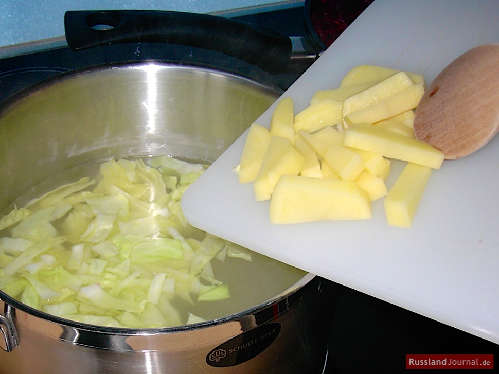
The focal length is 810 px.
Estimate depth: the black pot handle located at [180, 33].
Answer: 61.6 cm.
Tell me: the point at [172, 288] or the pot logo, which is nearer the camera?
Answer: The pot logo.
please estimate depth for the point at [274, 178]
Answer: 48.5 cm.
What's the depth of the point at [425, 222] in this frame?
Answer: 47.8 cm.
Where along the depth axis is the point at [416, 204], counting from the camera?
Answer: 48.1 cm.
